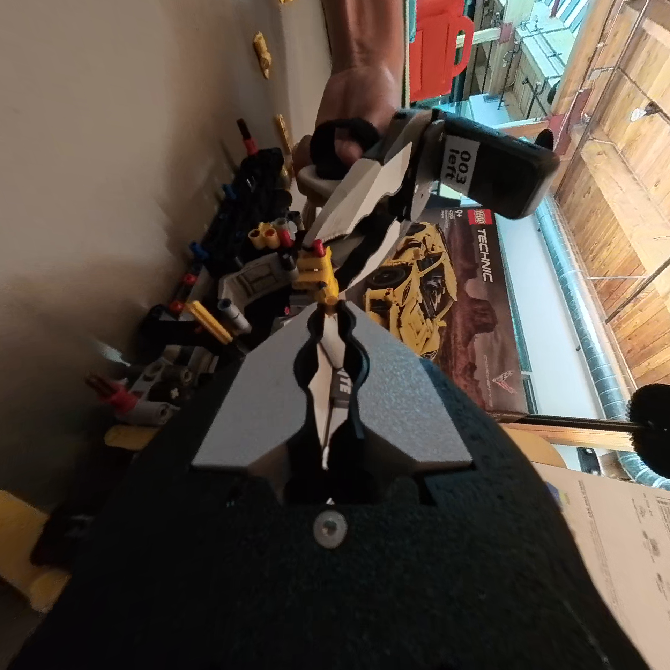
How far is the spot at (x=395, y=269) from where the picture was taken, in meters? Digits only. Answer: 0.489
distance from camera to the spot at (x=252, y=149), in meters? Digits only. Answer: 0.176
the depth at the spot at (x=521, y=34), in meters? Digits only. Answer: 4.744
Depth estimate for the spot at (x=27, y=281), please. [meters] Digits only. Answer: 0.084
What's the z-distance of the spot at (x=639, y=206) from the camera, in meters? Digits only. Answer: 3.221
